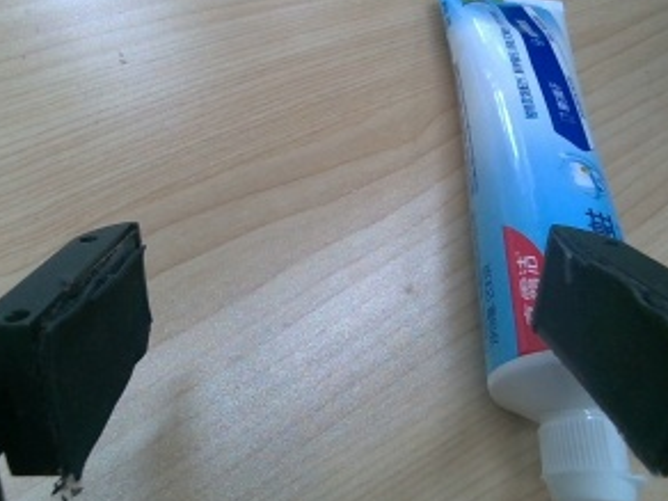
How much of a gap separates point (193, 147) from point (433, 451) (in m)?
0.122

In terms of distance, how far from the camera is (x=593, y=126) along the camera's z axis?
0.661 ft

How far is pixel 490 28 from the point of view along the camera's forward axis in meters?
0.189

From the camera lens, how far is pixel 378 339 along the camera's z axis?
142 mm

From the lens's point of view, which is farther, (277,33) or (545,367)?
(277,33)

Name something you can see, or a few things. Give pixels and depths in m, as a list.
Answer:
- tube (529,156): 0.143 m

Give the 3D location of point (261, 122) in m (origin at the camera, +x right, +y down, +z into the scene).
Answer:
(-0.026, -0.046, 0.180)

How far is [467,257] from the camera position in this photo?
0.526ft

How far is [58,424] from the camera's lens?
0.218ft

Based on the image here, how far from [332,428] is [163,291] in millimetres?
61

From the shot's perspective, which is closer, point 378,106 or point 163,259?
point 163,259

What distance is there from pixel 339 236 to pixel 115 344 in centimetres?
8.6

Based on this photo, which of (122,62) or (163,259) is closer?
(163,259)

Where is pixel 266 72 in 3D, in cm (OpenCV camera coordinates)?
(-2.7, -7.0, 19.4)

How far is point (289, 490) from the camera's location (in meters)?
0.118

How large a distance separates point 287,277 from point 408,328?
38 mm

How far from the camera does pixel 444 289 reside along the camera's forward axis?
153 mm

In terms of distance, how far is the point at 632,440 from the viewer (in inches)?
3.03
